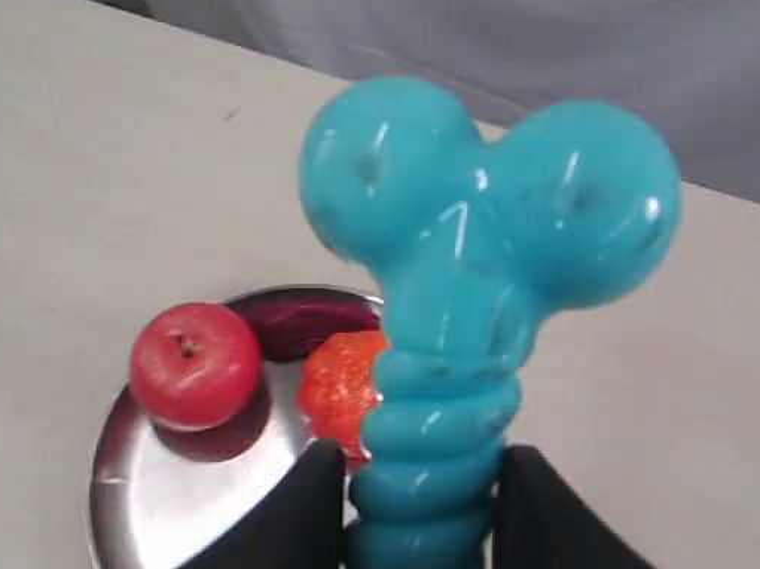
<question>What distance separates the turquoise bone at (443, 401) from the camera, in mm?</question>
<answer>110 mm</answer>
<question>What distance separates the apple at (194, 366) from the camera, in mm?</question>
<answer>446 mm</answer>
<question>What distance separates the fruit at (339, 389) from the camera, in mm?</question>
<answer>457 mm</answer>
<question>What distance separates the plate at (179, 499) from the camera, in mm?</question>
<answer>478 mm</answer>
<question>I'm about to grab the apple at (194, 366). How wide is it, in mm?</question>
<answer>79 mm</answer>
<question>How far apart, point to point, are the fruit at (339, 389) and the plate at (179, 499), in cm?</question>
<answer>13.0 cm</answer>
